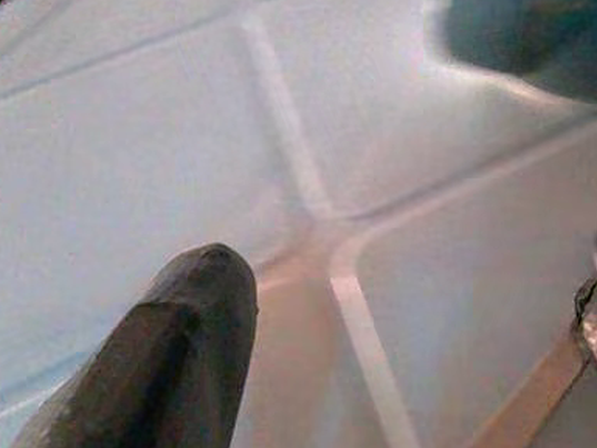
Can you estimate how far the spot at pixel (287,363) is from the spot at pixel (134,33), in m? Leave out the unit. 0.128
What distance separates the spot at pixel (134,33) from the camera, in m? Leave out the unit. 0.198
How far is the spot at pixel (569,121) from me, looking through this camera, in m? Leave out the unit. 0.134
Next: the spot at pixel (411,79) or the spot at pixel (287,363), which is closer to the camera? spot at pixel (287,363)
